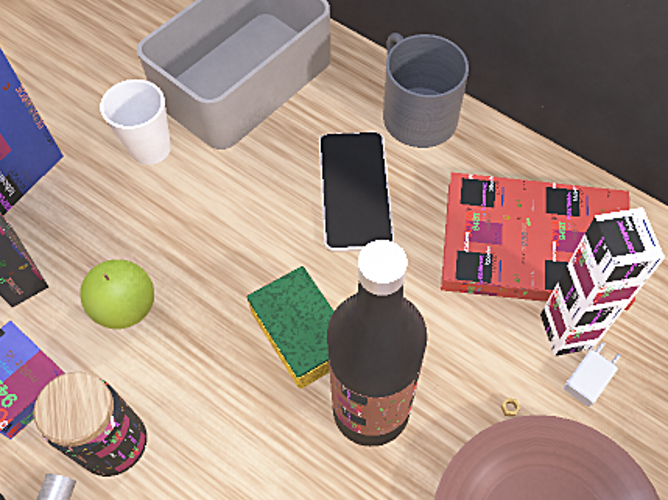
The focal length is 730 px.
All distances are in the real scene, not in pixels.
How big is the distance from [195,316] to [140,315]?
2.26 inches

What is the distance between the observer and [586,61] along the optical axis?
868 mm

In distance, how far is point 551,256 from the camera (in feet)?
2.494

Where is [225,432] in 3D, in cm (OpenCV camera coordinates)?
(-10.5, 17.6, 70.1)

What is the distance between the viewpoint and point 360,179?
32.78 inches

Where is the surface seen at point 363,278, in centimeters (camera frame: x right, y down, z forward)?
(1.8, 1.7, 44.6)

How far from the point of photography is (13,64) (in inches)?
36.87

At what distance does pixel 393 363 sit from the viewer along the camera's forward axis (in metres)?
0.518

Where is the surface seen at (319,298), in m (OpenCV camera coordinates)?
(-0.014, 0.048, 0.725)

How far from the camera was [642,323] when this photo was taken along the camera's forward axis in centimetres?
74.6

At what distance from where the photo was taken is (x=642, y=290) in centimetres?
76.5

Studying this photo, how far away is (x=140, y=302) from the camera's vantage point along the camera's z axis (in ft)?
2.365

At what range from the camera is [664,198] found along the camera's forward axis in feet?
3.094

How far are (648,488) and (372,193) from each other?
1.359ft
